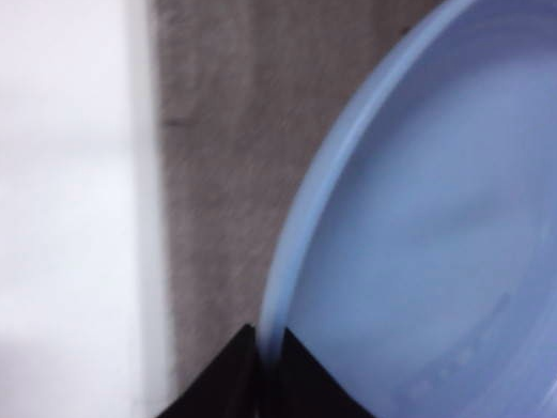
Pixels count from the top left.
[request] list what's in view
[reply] A light blue round dish, dark gripper tips, a grey-brown surface and a white area along the left.
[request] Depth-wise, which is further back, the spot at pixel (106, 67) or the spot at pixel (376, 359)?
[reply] The spot at pixel (106, 67)
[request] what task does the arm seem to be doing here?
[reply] Gripping a dish by its rim, likely to move it
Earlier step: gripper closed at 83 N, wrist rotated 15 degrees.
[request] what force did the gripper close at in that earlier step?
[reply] 83 N
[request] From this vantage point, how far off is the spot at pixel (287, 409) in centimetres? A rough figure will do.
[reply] ~9 cm
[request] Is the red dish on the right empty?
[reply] The dish on the right is blue, not red, and the part in view looks empty.
